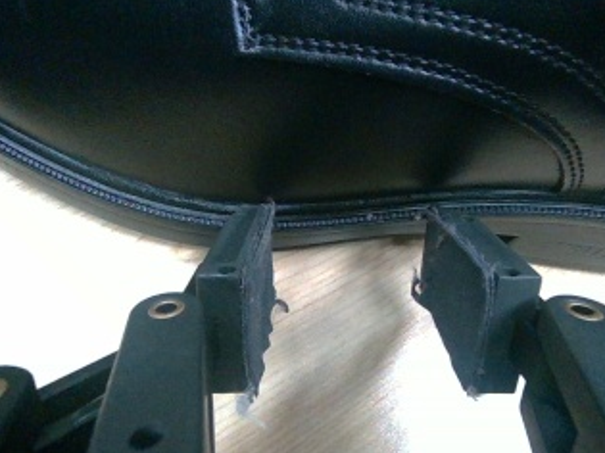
camera depth of the spot at (277, 402) - 4.1 in
the spot at (323, 356) camera distance - 4.3 in
measured distance the spot at (494, 379) to the spot at (436, 425) - 1.5 in
